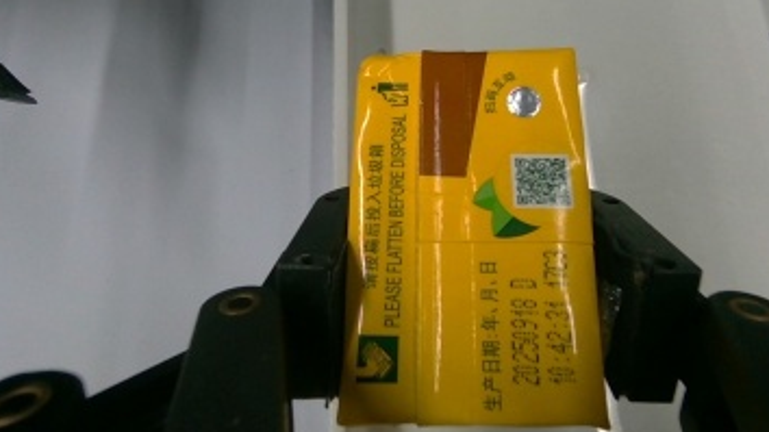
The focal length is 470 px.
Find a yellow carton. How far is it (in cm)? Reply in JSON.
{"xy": [474, 344], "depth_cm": 7.6}
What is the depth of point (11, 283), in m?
0.183
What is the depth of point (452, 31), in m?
0.216
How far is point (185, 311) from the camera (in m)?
0.181
